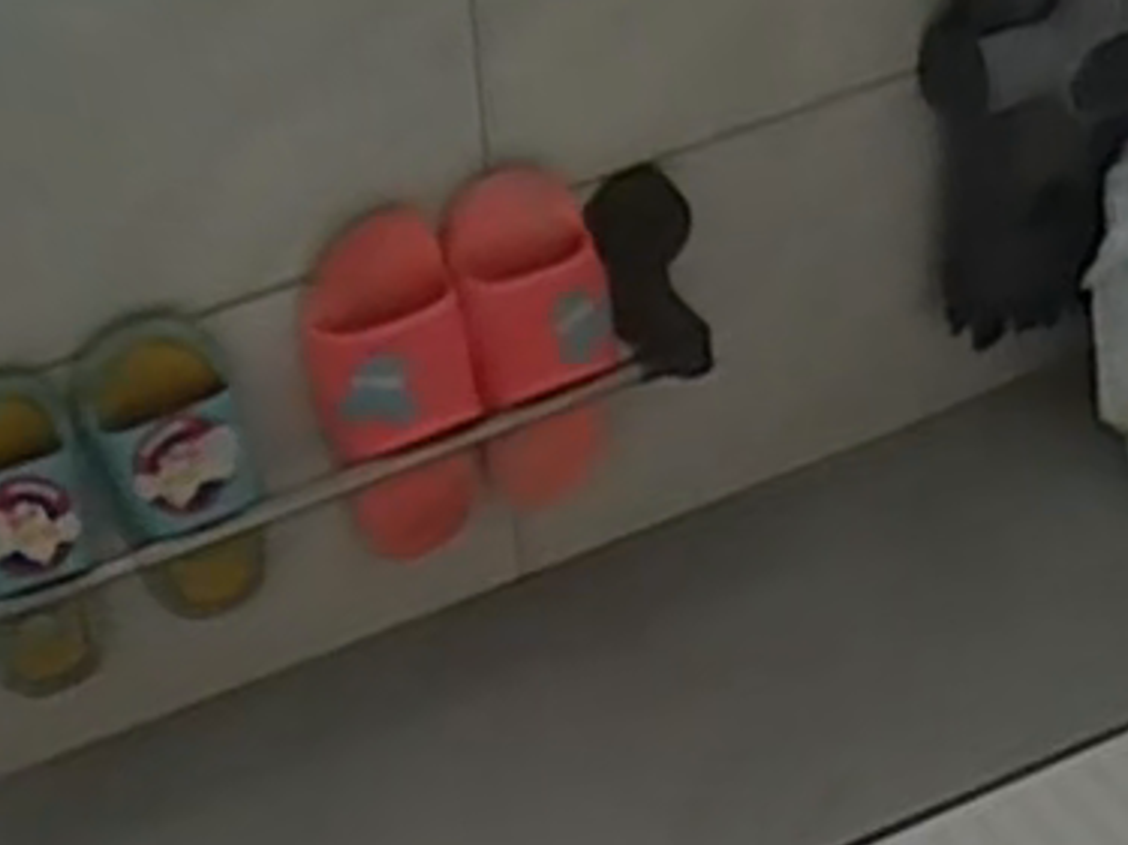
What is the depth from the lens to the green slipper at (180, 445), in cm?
109.8
